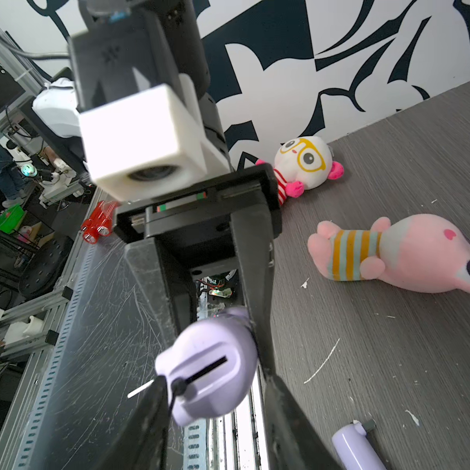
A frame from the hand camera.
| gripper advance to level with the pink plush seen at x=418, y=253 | 21.6 centimeters |
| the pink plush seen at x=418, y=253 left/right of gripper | right |
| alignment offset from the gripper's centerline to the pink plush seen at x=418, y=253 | right: 23.4 centimeters and down: 7.1 centimeters |
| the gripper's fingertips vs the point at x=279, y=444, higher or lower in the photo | higher |
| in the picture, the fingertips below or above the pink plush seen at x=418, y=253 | below |
